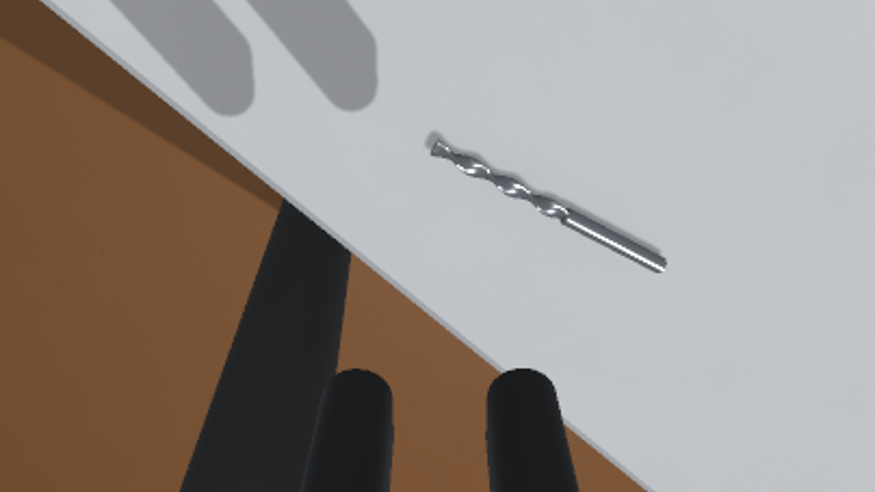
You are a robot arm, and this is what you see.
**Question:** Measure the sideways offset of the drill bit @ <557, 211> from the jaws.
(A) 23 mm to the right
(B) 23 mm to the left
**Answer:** A

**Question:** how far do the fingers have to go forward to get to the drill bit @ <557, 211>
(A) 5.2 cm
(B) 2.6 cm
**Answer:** A

